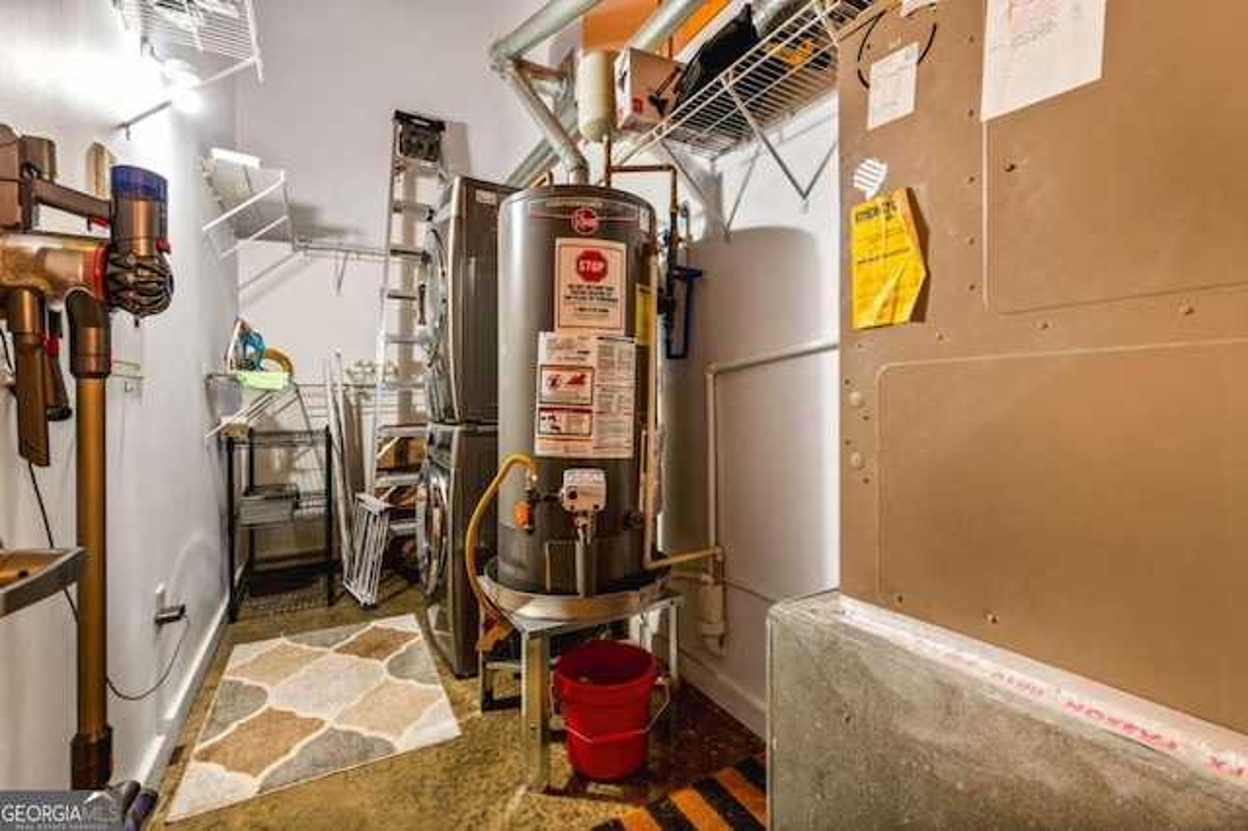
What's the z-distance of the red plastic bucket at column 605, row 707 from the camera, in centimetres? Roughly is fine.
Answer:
Roughly 150 cm.
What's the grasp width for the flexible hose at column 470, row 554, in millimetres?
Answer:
About 24 mm across.
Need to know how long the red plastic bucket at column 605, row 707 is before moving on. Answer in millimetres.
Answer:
Roughly 344 mm.
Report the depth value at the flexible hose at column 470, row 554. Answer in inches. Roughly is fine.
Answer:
Close to 58 in.
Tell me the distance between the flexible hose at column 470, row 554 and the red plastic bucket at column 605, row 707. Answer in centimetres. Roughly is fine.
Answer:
Around 49 cm.
